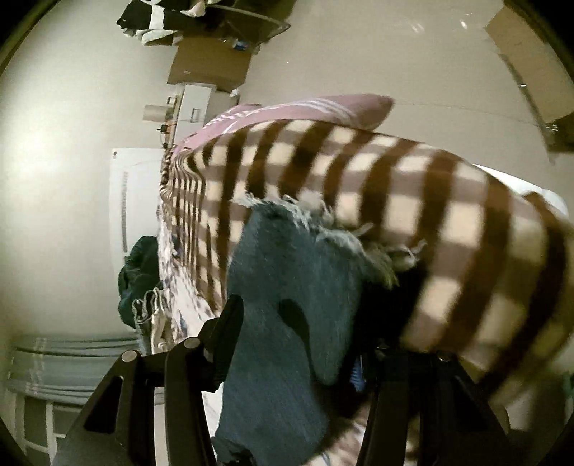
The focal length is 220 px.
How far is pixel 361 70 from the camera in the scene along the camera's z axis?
1.725 feet

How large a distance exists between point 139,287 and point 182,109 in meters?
1.108

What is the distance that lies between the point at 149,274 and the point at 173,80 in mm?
1290

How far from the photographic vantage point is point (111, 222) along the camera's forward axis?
52.92 inches

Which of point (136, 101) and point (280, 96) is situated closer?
point (280, 96)

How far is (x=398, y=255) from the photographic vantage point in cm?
7.2

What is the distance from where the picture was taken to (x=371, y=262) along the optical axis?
0.247 ft

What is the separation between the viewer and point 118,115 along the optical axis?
1.095m

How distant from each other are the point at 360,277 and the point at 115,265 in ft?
6.742

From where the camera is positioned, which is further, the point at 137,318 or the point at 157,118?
the point at 157,118

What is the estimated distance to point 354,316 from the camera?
7.7 centimetres

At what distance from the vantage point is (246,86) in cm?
109.6

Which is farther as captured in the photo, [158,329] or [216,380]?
[158,329]

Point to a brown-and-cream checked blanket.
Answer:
(413, 215)

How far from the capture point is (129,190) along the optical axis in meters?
1.341

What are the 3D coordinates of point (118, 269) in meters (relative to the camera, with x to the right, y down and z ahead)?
(-1.457, 0.225, 1.494)

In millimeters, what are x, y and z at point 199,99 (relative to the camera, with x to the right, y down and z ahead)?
(-561, -918, 1116)

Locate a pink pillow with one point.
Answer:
(287,111)

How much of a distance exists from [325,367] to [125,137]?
1.877 metres
